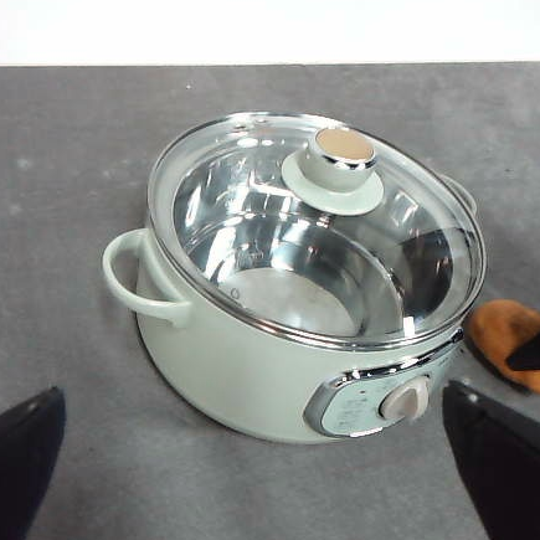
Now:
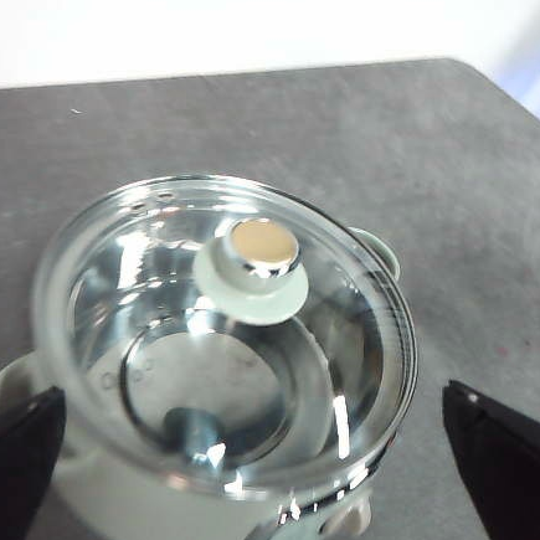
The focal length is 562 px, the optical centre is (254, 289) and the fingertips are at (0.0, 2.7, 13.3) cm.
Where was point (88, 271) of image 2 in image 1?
[195, 186]
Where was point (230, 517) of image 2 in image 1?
[299, 369]
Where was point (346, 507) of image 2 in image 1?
[405, 385]
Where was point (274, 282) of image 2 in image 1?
[352, 178]
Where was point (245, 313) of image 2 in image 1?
[325, 204]
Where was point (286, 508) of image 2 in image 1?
[349, 368]
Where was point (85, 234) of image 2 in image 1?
[194, 147]
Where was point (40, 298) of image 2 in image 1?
[152, 189]
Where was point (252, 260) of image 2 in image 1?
[334, 156]
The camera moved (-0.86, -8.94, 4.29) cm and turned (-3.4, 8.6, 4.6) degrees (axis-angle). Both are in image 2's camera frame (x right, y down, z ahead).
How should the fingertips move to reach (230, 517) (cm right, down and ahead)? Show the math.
In image 1: (299, 369)
Lens distortion: small
Corrected for the turn = (299, 369) rotated by (3.4, -8.6, -4.6) degrees = (219, 335)
Parallax in y = 335 - 517 = -182 px
Pixels from centre = 335 - 289 = 46 px
Depth = (focal length × move down - pixels from centre × move ahead) / parallax = (562 × (-8.94) - 46 × 4.29) / (-182) = (-5024.28 - 197.34) / (-182) = -5221.62 / (-182) = 28.7 cm
Right of the camera = (x - centre x) × depth / focal length = (230 - 254) × 28.7 / 562 = -1.2 cm
Down from the camera = (y - centre y) × depth / focal length = (517 - 289) × 28.7 / 562 = 11.6 cm
From the fingertips = (right, down, depth) - fingertips = (-1.2, 11.6, 28.7) - (0.0, 2.7, 13.3) = (-1.2, 8.9, 15.4) cm
If I closed now, would that point be between the fingertips? no
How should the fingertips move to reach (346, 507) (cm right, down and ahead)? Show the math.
In image 1: (405, 385)
Lens distortion: small
Corrected for the turn = (405, 385) rotated by (3.4, -8.6, -4.6) degrees = (322, 340)
Parallax in y = 340 - 507 = -167 px
Pixels from centre = 340 - 289 = 51 px
Depth = (focal length × move down - pixels from centre × move ahead) / parallax = (562 × (-8.94) - 51 × 4.29) / (-167) = (-5024.28 - 218.79) / (-167) = -5243.07 / (-167) = 31.4 cm
Right of the camera = (x - centre x) × depth / focal length = (346 - 254) × 31.4 / 562 = 5.1 cm
Down from the camera = (y - centre y) × depth / focal length = (507 - 289) × 31.4 / 562 = 12.2 cm
From the fingertips = (right, down, depth) - fingertips = (5.1, 12.2, 31.4) - (0.0, 2.7, 13.3) = (5.1, 9.5, 18.1) cm
If I closed now, would that point be between the fingertips? no
